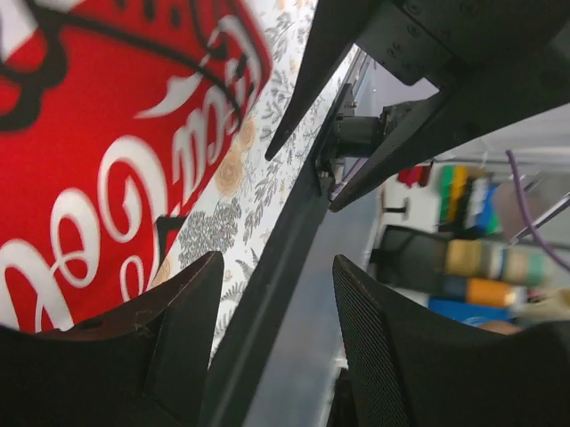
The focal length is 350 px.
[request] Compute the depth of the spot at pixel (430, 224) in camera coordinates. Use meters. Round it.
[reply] 3.19 meters
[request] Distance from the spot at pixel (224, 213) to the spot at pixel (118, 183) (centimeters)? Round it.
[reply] 14 centimeters
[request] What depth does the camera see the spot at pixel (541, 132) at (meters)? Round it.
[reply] 0.36 meters
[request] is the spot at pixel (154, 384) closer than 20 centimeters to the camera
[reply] Yes
